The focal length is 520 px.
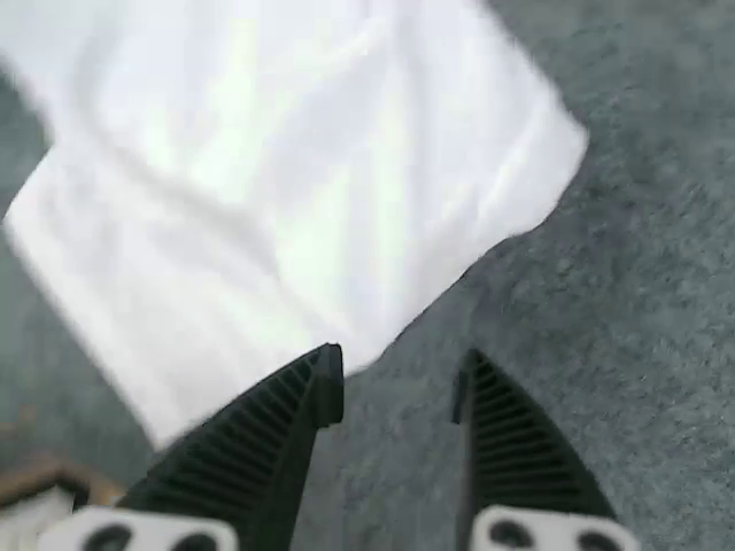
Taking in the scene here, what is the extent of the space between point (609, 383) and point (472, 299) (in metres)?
0.085

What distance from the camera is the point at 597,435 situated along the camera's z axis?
0.262m

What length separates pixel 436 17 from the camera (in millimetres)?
201

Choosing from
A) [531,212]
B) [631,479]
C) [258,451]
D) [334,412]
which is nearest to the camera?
[258,451]

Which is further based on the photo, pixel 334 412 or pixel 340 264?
pixel 340 264

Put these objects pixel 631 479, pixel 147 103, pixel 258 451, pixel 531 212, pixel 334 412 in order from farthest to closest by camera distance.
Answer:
pixel 631 479, pixel 531 212, pixel 147 103, pixel 334 412, pixel 258 451

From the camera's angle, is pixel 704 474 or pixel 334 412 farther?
pixel 704 474

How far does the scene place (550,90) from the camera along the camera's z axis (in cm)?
21.6

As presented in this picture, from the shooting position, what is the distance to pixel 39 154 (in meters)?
0.195

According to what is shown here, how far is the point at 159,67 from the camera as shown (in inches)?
7.60

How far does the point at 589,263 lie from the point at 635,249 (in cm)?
2.3

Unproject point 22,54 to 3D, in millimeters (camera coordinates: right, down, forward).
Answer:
(-129, -80, 186)

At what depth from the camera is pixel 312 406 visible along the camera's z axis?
0.383 ft

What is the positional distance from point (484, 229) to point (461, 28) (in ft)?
0.267

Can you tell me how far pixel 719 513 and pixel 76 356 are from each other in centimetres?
33.8

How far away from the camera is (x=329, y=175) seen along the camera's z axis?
21.1 centimetres

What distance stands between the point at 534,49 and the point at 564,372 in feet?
0.480

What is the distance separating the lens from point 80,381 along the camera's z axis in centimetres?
21.9

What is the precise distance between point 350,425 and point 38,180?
0.536ft

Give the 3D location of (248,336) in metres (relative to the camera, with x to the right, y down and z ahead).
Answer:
(-0.056, 0.026, 0.224)

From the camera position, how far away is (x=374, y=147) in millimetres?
211

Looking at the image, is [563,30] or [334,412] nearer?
[334,412]

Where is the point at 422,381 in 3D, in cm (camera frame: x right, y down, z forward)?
(2.0, 4.9, 24.1)
